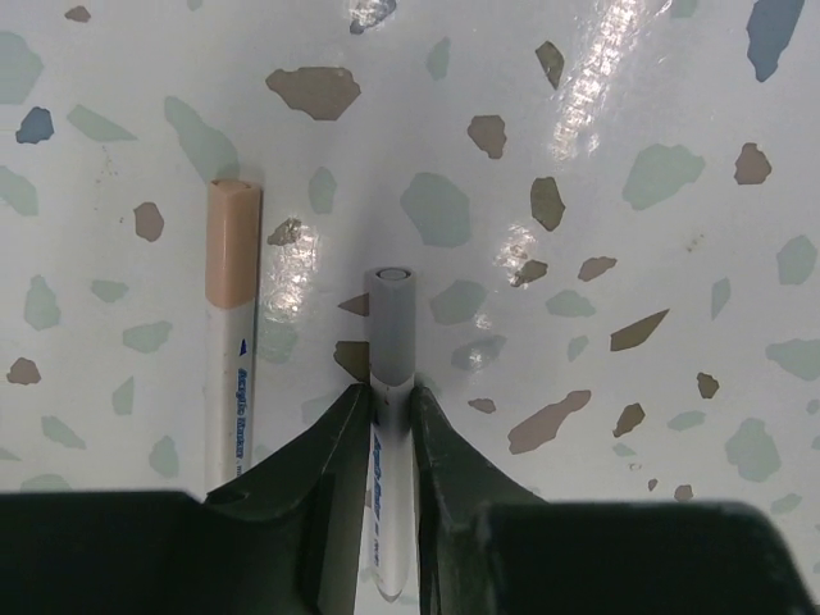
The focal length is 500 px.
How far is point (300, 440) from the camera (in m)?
0.098
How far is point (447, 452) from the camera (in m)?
0.092
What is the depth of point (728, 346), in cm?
14.5
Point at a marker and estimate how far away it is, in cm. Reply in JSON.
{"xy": [235, 201], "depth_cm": 12.0}
